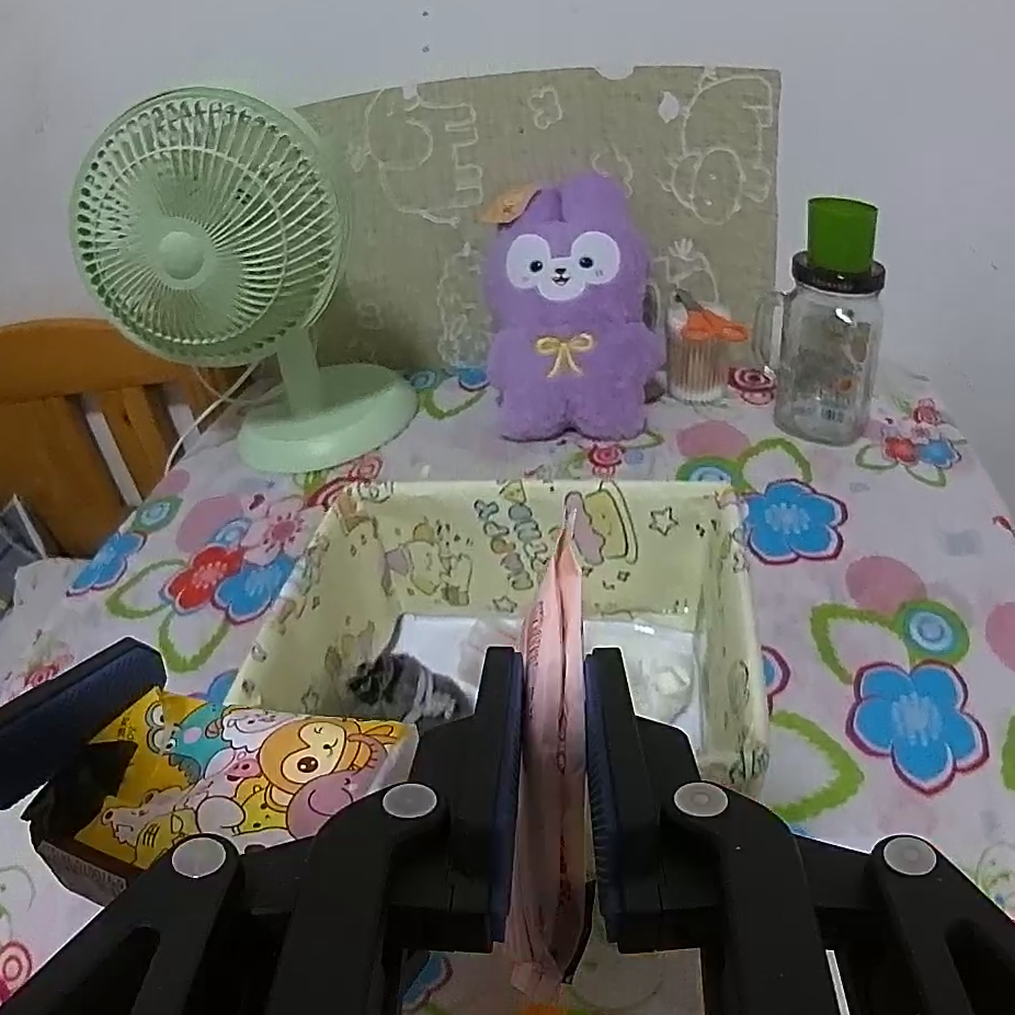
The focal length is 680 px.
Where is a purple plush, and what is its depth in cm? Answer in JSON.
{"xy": [567, 320], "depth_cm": 50.6}
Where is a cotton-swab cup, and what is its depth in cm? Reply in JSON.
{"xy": [698, 351], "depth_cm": 54.5}
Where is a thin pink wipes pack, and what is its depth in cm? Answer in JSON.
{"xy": [551, 736], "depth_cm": 11.3}
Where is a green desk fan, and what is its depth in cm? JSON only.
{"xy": [207, 264], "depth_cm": 39.3}
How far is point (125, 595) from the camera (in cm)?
43.2
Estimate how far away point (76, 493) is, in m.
0.834
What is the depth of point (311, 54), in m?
0.497
